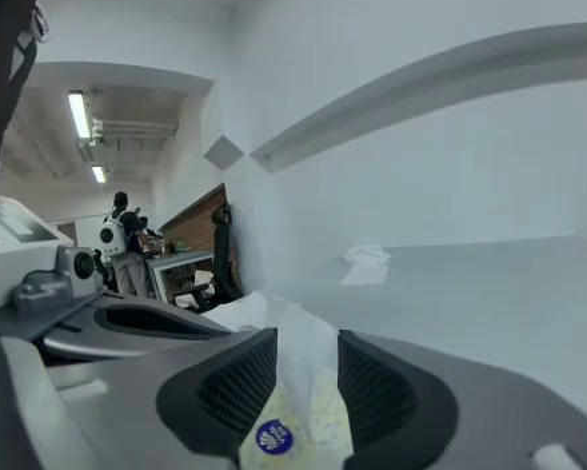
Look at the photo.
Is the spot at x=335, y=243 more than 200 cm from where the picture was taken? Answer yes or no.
no
